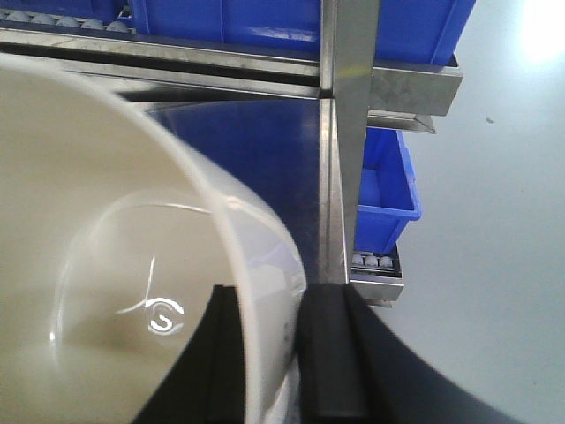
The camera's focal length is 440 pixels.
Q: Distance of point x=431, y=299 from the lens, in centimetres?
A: 120.5 centimetres.
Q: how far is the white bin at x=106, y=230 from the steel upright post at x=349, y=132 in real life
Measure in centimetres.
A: 46.2 centimetres.
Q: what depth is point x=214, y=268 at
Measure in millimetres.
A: 171 millimetres.
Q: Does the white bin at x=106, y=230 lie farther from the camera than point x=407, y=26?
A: No.
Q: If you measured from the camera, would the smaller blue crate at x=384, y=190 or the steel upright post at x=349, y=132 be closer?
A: The steel upright post.
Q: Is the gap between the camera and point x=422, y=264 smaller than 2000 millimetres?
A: Yes.
